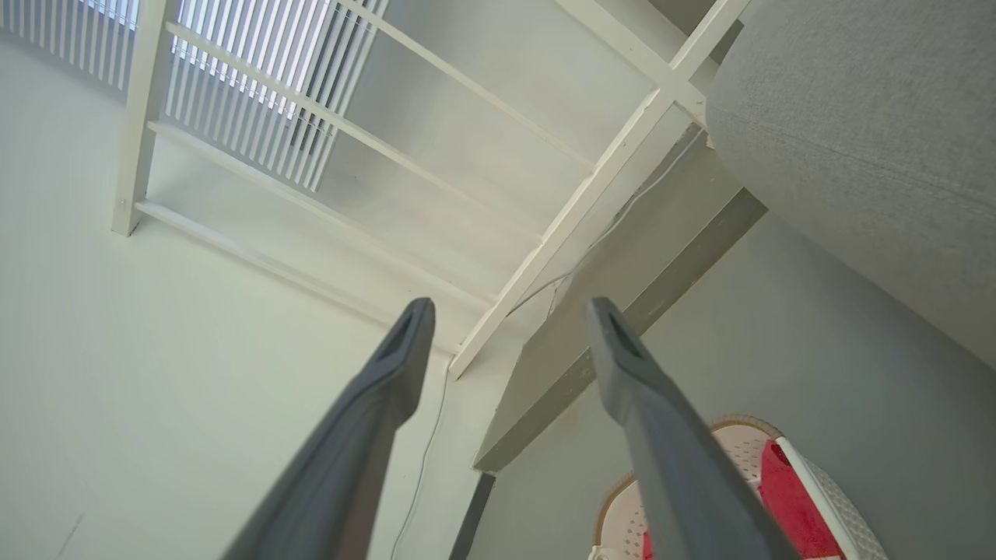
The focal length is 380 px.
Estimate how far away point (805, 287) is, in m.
0.54
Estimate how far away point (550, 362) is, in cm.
95.9
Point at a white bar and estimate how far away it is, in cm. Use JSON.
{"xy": [658, 102], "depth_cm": 71.0}
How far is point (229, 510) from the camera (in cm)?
83.9
